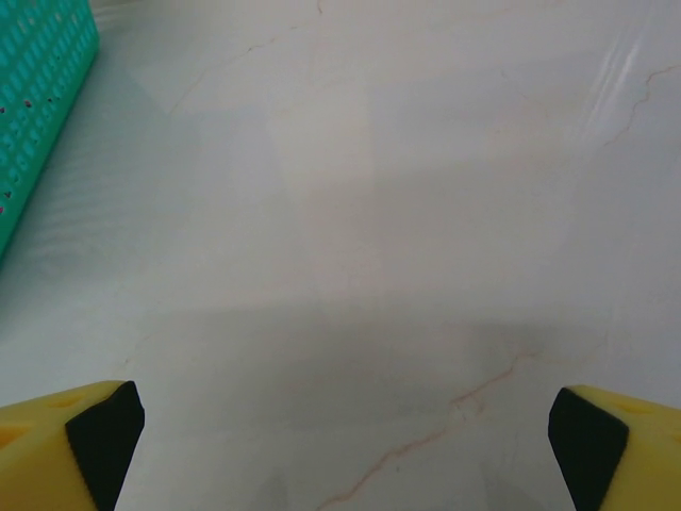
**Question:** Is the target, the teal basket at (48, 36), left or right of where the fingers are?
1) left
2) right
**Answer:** 1)

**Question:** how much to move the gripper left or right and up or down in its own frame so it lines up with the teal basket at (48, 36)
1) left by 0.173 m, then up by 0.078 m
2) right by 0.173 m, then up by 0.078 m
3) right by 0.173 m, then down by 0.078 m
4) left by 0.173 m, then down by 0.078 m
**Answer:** 1)

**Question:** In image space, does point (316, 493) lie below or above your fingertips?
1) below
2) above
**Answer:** 1)

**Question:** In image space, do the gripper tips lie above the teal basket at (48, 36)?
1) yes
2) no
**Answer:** 2)

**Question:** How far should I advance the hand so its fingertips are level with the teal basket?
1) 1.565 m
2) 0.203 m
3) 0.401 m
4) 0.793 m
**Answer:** 2)

